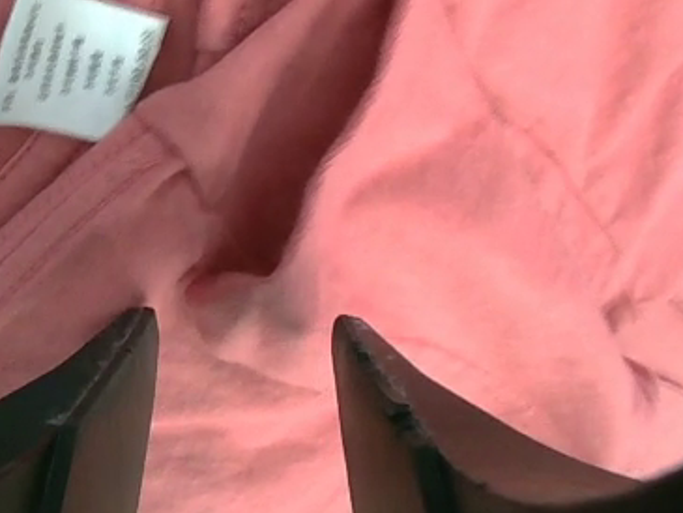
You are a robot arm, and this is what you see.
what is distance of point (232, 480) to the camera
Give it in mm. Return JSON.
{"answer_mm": 195}
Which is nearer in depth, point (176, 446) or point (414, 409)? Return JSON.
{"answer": "point (414, 409)"}
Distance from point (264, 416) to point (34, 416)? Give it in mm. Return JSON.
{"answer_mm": 112}
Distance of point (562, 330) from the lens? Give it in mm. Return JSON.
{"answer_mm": 211}
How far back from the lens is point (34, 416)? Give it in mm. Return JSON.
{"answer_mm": 84}
